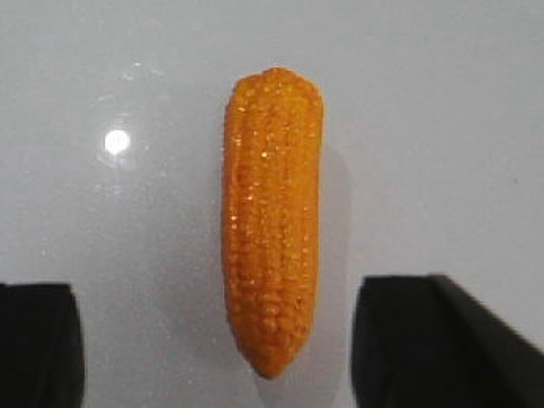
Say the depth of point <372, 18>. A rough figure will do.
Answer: 16 inches
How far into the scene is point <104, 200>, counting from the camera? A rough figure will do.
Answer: 15 inches
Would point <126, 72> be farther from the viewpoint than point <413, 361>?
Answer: yes
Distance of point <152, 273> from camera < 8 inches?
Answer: no
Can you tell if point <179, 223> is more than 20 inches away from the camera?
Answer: no
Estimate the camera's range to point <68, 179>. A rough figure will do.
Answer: 15 inches
